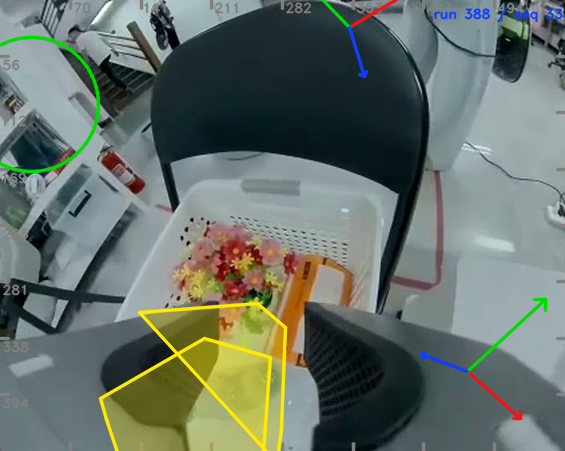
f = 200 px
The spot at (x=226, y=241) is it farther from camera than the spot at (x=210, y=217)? no
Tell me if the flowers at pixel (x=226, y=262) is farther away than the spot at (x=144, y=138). no
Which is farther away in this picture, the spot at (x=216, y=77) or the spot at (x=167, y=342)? the spot at (x=216, y=77)
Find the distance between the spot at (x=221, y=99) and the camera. 23.6 centimeters
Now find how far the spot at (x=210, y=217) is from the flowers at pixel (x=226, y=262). 10.0 centimeters
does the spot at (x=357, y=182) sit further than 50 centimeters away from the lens yes
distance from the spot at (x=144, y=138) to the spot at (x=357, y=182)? 194.1 centimeters
